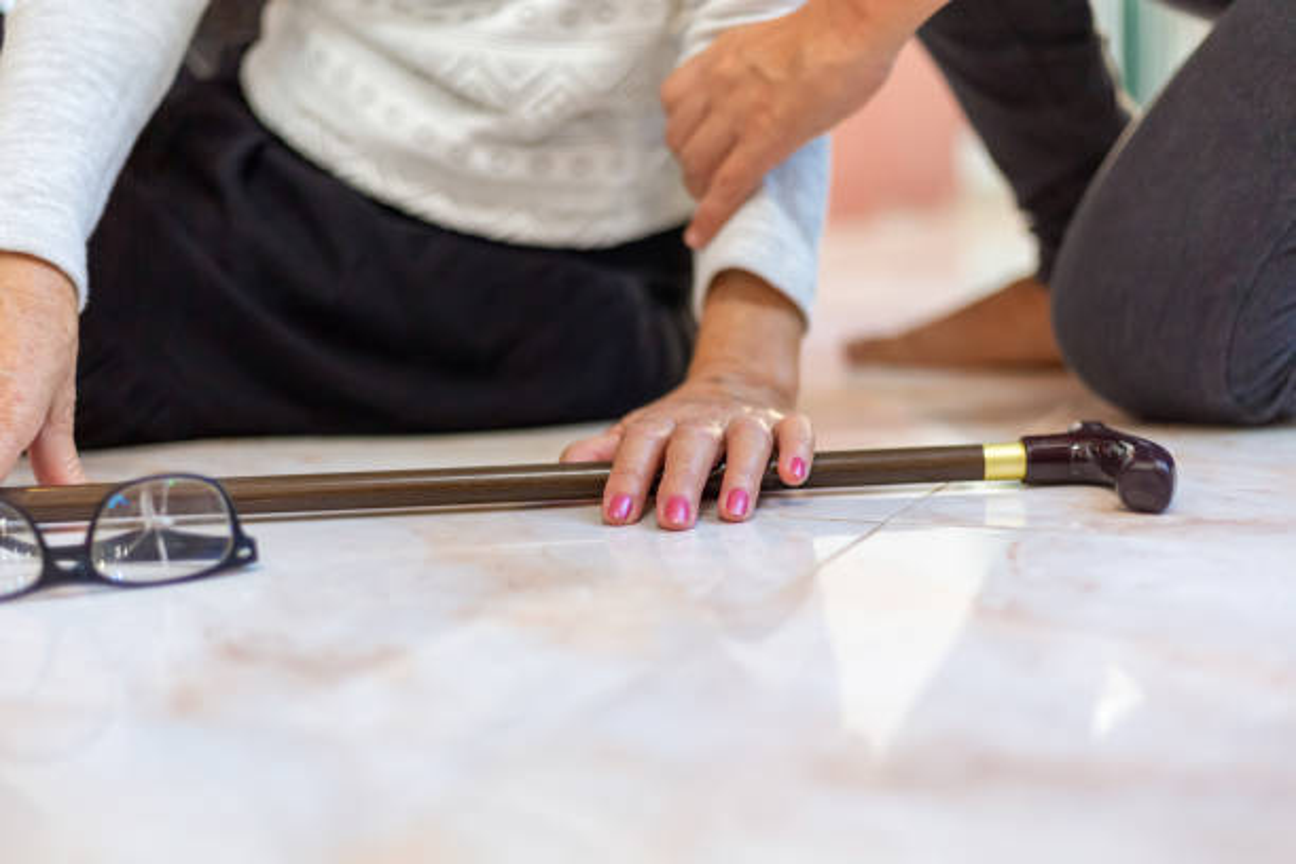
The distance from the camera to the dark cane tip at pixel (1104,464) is 122.3cm.
